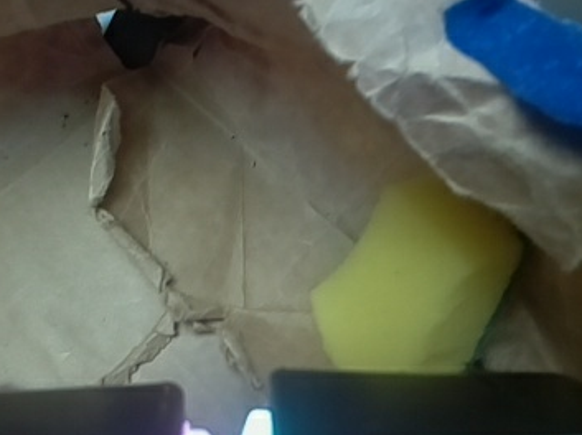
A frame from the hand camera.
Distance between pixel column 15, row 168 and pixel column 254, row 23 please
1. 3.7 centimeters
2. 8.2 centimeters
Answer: 2
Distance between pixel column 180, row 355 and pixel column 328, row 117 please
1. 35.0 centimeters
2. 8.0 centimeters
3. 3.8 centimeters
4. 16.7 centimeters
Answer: 2
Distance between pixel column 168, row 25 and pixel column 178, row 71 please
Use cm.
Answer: 1.4 centimeters
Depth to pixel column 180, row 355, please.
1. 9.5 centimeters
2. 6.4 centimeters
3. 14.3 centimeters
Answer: 3
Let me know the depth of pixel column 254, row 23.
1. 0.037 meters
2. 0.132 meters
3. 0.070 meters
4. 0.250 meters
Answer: 2
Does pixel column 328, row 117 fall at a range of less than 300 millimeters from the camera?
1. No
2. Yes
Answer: 2
